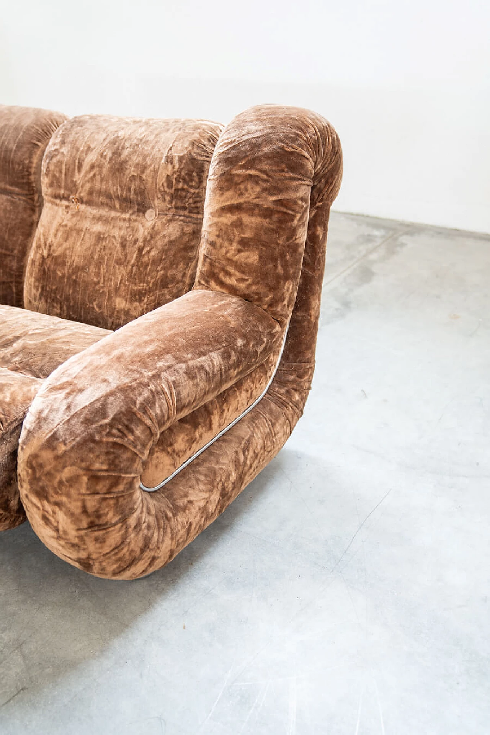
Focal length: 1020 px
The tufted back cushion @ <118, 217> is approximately 0.65 m in width.
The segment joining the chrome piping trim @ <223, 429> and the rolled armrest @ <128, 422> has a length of 0.48 m.
